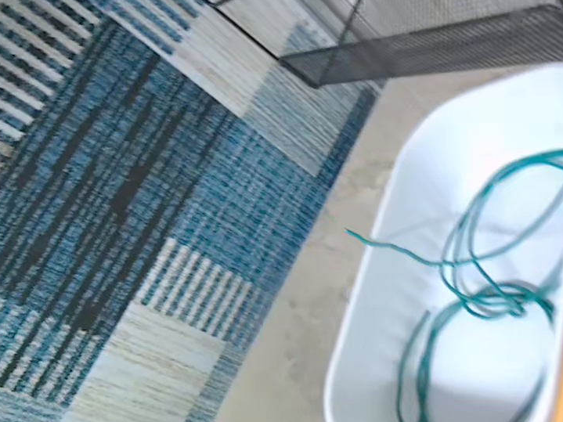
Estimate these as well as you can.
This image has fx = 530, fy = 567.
Between pixel (27,164) and pixel (271,131), the nearer to the camera turns out to be pixel (27,164).
Seen from the camera, pixel (385,162) lies at a depth of 54.0 cm.
In this photo, of pixel (557,362) and pixel (108,211), the one closer to the camera is pixel (557,362).
Measured from the camera, pixel (164,273) is 61.1 cm away.
Pixel (557,362) and pixel (271,131) sit about 48.2 cm from each other.
